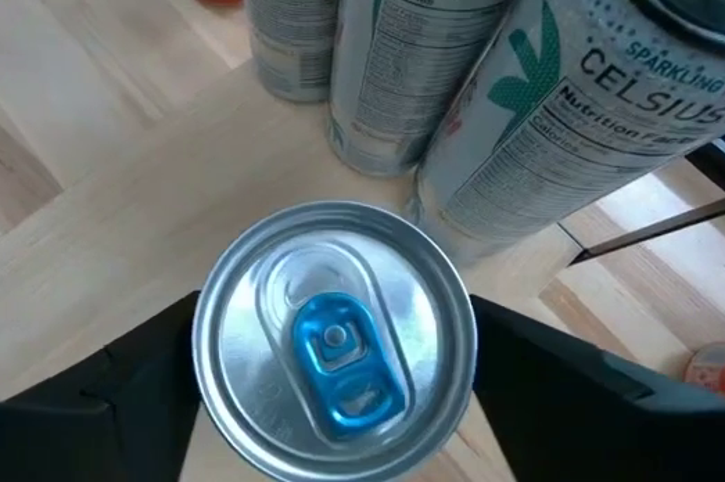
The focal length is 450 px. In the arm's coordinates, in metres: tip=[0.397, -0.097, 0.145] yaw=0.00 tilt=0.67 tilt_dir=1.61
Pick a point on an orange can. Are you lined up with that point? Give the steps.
Orange can: pixel (711, 370)
Going straight down, the gripper lands at: (345, 308)
Gap right in the image: about 0.198 m
Gap up in the image: about -0.013 m
Image right, in the arm's axes = (cos(yaw), sin(yaw)) = (cos(0.00), sin(0.00)) = (1.000, 0.000)
Image up, in the arm's axes = (-sin(yaw), cos(yaw)) = (0.000, 1.000)
Move = gap right * image right + gap up * image up = 0.198 * (1.000, 0.000) + (-0.013) * (0.000, 1.000) = (0.198, -0.013) m
Target = tip + move = (0.397, -0.097) + (0.198, -0.013) = (0.595, -0.110) m
Distance to move = sqrt(0.198^2 + (-0.013)^2) = 0.198 m
Lined up (within 0.02 m)? 0.198 >= 0.02, so no
